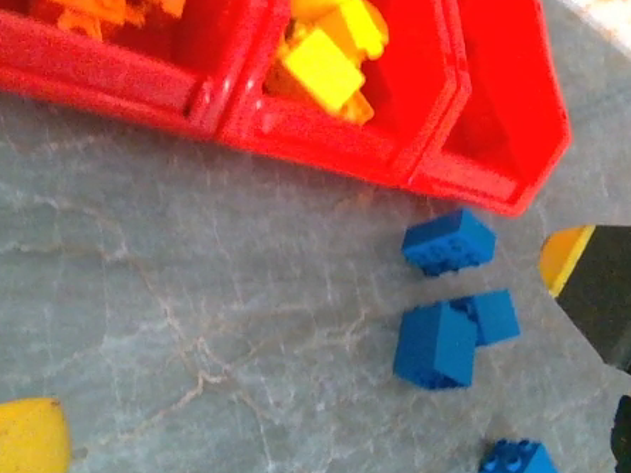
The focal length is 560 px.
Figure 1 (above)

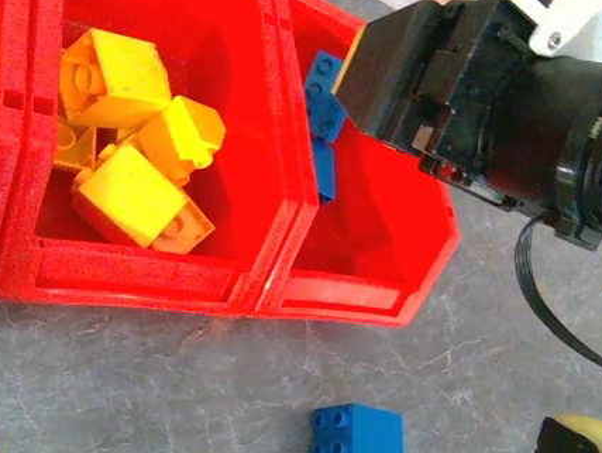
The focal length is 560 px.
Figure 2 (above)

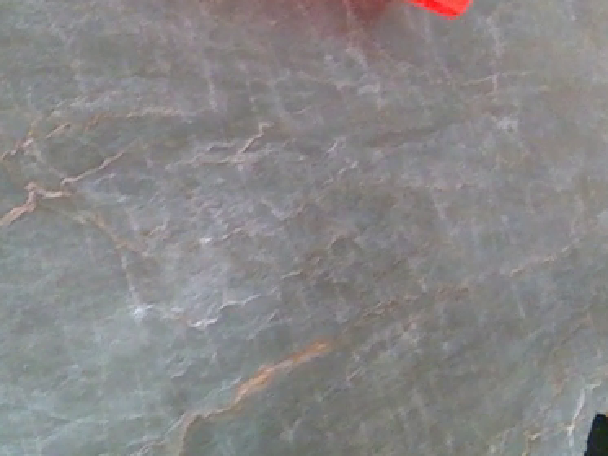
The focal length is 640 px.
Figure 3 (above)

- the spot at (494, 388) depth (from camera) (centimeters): 34.8
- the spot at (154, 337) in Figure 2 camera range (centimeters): 27.0
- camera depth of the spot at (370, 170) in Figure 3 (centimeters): 31.9
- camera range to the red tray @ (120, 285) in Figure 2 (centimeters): 23.0
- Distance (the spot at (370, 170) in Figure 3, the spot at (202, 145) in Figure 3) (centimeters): 9.9
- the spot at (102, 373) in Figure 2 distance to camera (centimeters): 24.6
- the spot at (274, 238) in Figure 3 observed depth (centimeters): 26.7
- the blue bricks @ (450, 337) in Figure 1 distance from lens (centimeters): 31.2
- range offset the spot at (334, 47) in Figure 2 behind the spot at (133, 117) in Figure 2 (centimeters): 9.2
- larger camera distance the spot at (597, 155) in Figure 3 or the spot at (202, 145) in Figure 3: spot at (597, 155) in Figure 3
